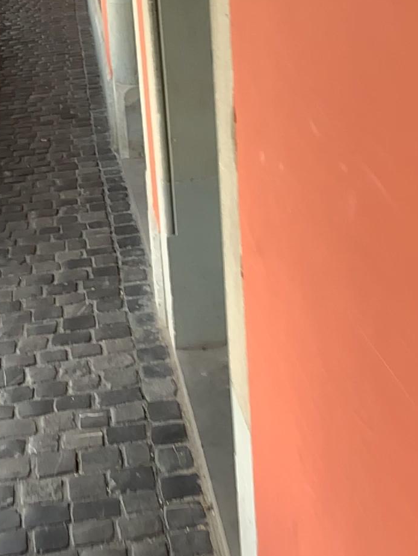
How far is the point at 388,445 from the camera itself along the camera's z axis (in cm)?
78

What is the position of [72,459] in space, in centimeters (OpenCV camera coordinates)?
(-34, 45, 246)

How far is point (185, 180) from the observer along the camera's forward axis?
2.74 m

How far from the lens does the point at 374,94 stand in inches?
26.8

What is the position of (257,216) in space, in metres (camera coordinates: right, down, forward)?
(0.06, -0.08, 1.17)

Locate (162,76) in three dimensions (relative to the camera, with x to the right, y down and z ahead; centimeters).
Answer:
(-12, -55, 258)

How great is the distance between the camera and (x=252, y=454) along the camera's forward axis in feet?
4.45

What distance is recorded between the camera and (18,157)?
4.50m

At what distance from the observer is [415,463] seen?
0.71 meters

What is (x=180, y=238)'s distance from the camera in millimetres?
2854

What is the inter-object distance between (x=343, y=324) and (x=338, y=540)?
0.25m

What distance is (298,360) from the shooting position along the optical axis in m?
1.08

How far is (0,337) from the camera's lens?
3043mm
